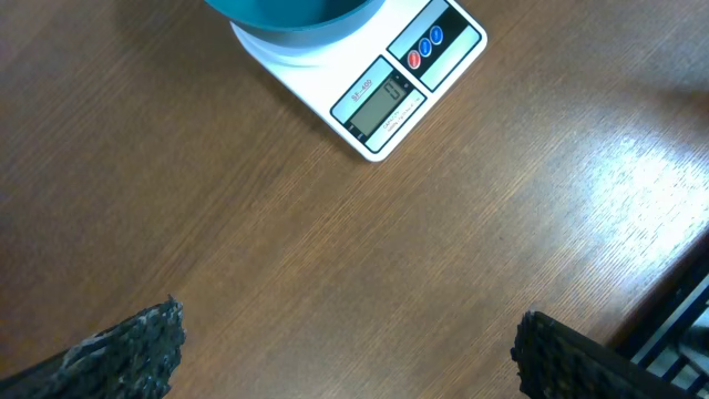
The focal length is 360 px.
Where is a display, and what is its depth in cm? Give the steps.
Pixel: (390, 93)
Edges: (357, 129), (398, 85)
Apparent size = sqrt((398 - 357)^2 + (129 - 85)^2) = 60 px
Physical size: about 5.2 cm
Depth = focal length * physical size / apparent size = 360 * 5.2 / 60 = 31.2 cm
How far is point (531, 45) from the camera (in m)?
0.326
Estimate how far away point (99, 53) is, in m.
0.343
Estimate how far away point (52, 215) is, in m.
0.336
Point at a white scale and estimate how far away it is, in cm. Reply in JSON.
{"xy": [370, 79], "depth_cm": 30.9}
